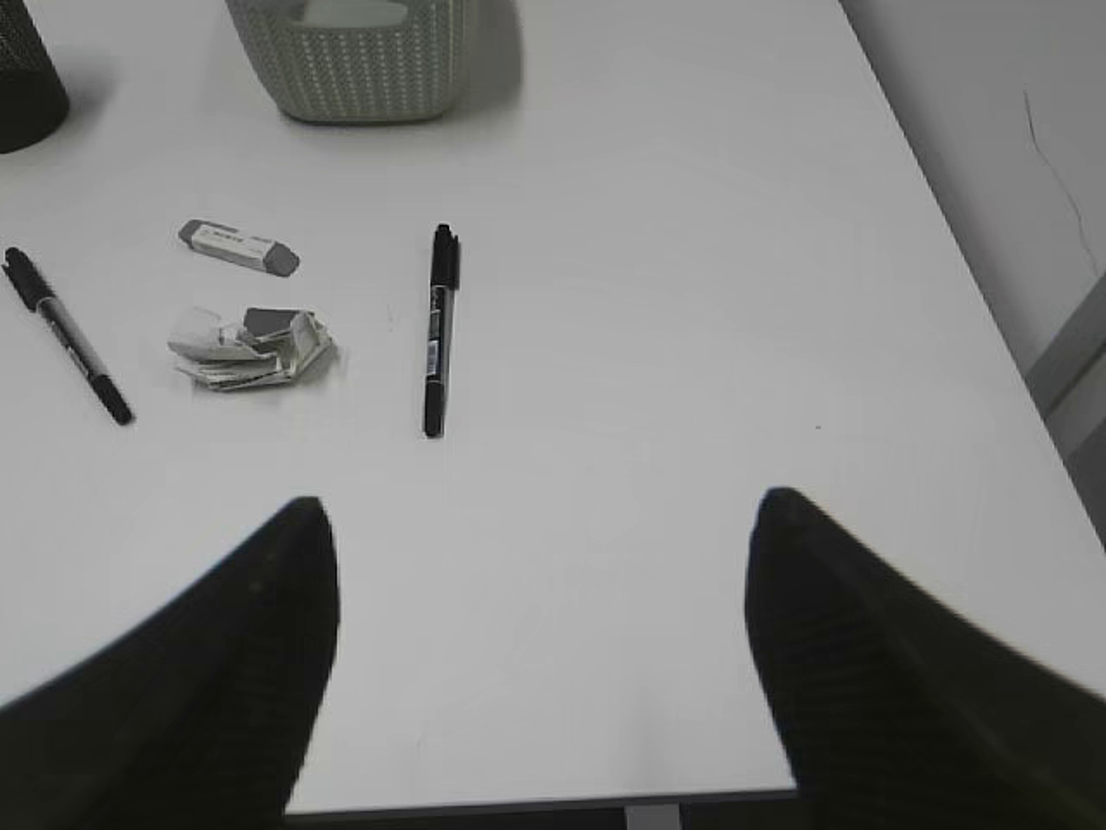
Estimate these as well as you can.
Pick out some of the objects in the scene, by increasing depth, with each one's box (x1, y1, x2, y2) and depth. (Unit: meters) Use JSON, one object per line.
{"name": "crumpled paper", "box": [168, 308, 334, 391], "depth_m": 0.394}
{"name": "black marker pen", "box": [3, 247, 133, 425], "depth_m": 0.435}
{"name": "white eraser", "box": [178, 220, 299, 277], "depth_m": 0.451}
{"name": "black marker pen", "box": [423, 225, 460, 437], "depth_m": 0.457}
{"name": "gray plastic basket", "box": [226, 0, 479, 123], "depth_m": 0.489}
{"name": "black mesh cup", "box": [0, 0, 69, 154], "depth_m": 0.507}

